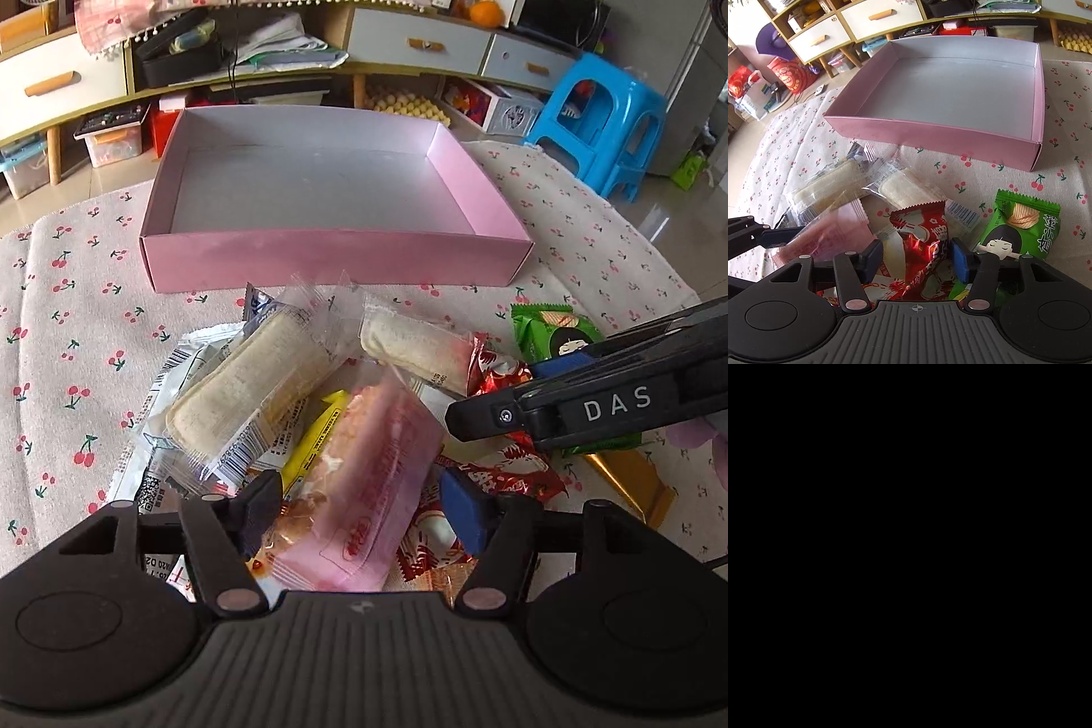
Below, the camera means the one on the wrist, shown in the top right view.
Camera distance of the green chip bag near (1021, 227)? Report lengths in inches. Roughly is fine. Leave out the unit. 5
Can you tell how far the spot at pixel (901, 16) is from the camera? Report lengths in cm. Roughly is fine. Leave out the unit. 75
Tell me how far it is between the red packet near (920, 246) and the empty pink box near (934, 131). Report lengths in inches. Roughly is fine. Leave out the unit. 4
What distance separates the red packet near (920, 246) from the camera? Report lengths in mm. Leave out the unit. 139
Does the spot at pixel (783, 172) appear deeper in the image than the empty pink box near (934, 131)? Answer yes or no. yes
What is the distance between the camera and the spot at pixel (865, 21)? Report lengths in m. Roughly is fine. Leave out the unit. 0.78
